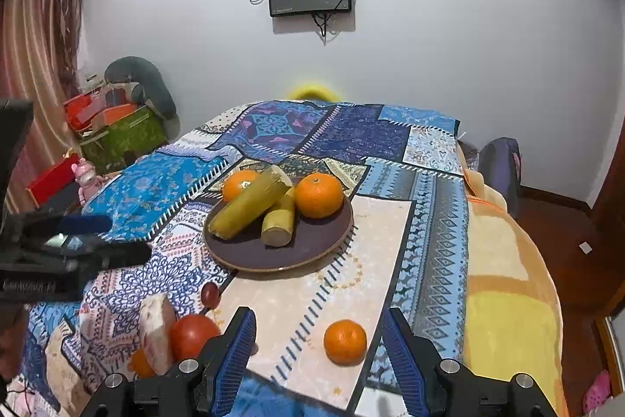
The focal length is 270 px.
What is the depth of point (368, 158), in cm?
49.4
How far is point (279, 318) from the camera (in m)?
0.250
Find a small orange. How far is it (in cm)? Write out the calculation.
Location: (345, 338)
Endpoints: (323, 342), (366, 342)
Size in pixels = 366 - 323 = 43 px
Physical size ≈ 3.6 cm
Depth = focal length · physical size / size in pixels = 270 · 3.6 / 43 = 22.6 cm
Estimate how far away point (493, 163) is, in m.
1.113
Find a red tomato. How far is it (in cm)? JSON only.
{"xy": [193, 330], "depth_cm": 19.4}
